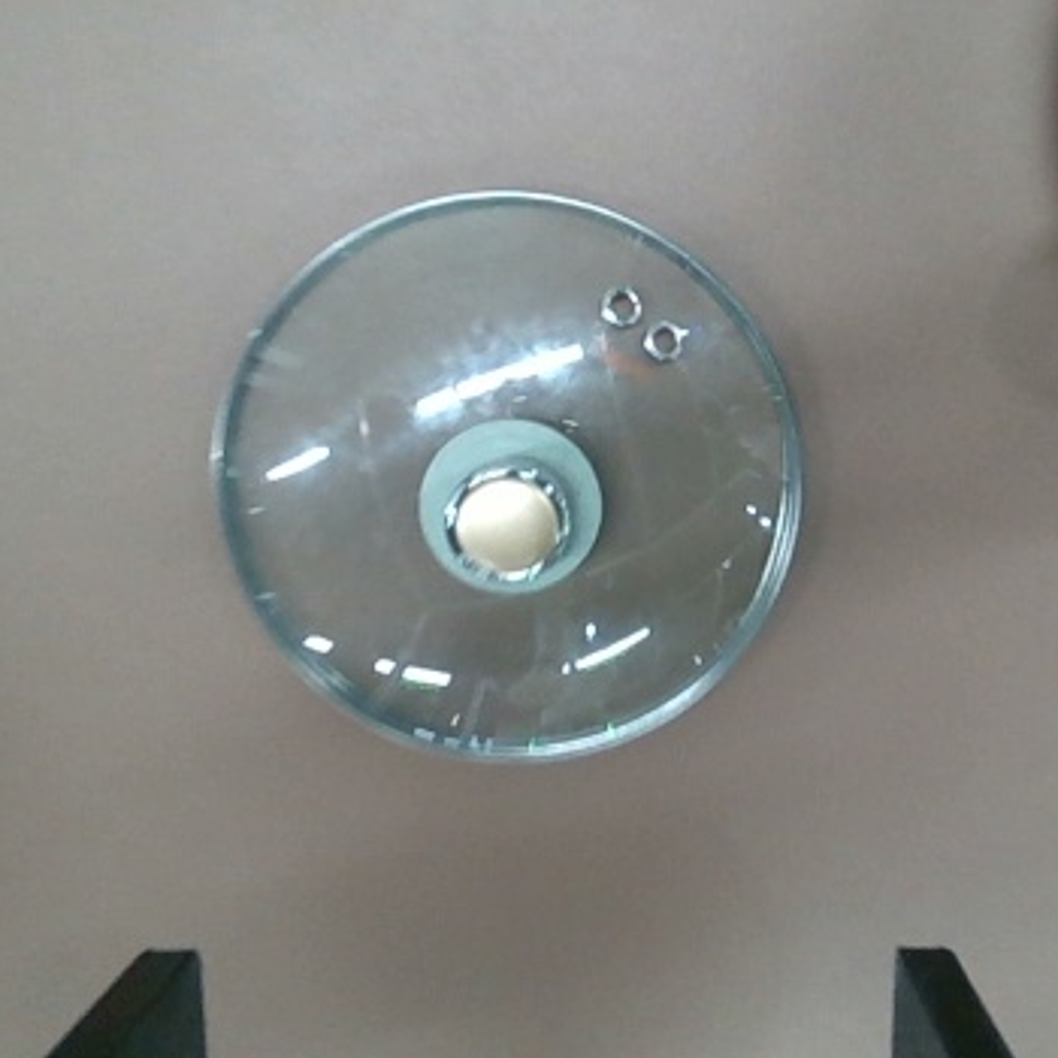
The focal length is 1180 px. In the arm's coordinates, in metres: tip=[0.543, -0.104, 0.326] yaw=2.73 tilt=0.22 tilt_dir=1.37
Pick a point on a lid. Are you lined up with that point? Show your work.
Lid: at (506, 442)
Spot straight below the gripper: (560, 457)
Error right in the picture ≈ -0.021 m
Error up in the picture ≈ 0.006 m
Picture right, in the arm's axes = (cos(yaw), sin(yaw)) = (cos(2.73), sin(2.73)) = (-0.916, 0.400)
Picture up, in the arm's axes = (-sin(yaw), cos(yaw)) = (-0.400, -0.916)
Move = error right · picture right + error up · picture up = -0.021 · (-0.916, 0.400) + 0.006 · (-0.400, -0.916) = (0.017, -0.014) m
New position = tip + move = (0.543, -0.104) + (0.017, -0.014) = (0.560, -0.118) m
Distance to move = √(0.017² + (-0.014)²) = 0.022 m
Lined up (within 0.02 m)? 0.022 ≥ 0.02, so no
